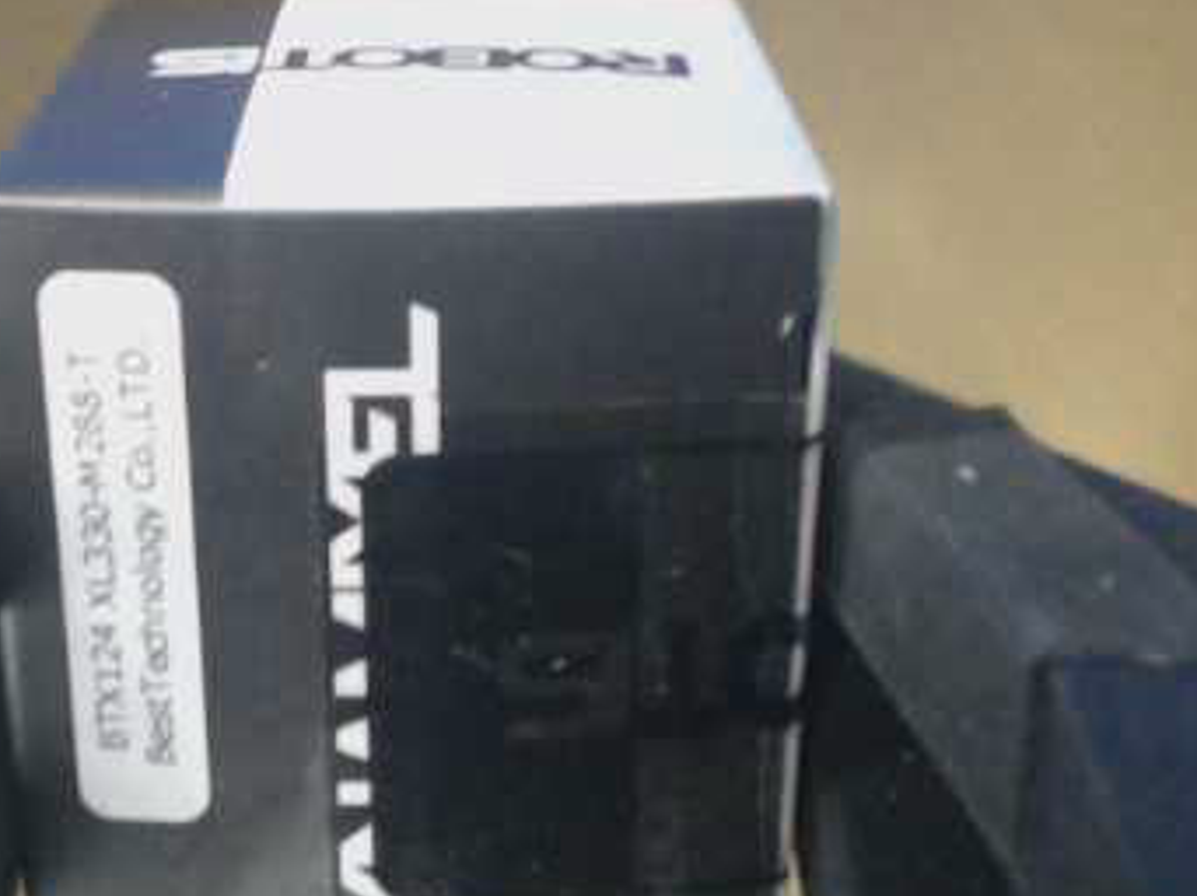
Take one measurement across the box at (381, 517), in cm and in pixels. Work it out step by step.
Actual size ≈ 4.5 cm
Endpoints: (1, 517), (810, 517)
Apparent size = 810 - 1 = 809 px
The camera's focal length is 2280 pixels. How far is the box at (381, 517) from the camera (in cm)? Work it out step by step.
Depth = focal length × actual size / apparent size = 2280 × 4.5 / 809 = 12.7 cm
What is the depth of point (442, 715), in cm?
13.0
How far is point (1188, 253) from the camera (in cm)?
23.6
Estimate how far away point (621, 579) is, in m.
0.126
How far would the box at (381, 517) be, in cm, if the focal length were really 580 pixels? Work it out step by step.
Depth = focal length × actual size / apparent size = 580 × 4.5 / 809 = 3.2 cm
